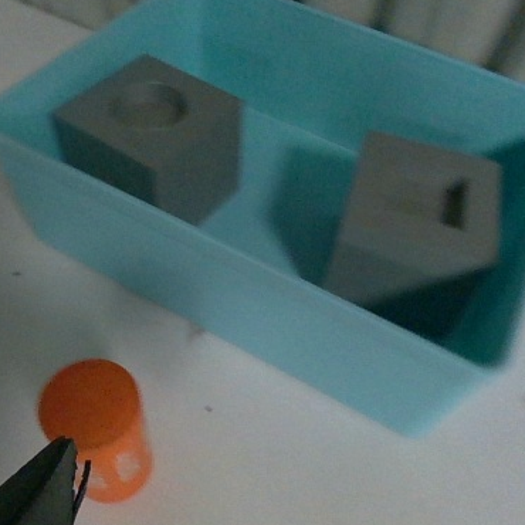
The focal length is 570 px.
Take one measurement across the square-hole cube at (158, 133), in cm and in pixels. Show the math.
Physical size ~ 12.3 cm
Endpoints: (81, 94), (239, 174)
Size in pixels = sqrt((239 - 81)**2 + (174 - 94)**2) = 177 px
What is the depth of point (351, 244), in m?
0.326
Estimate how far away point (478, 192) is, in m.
0.342
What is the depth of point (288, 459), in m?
0.329
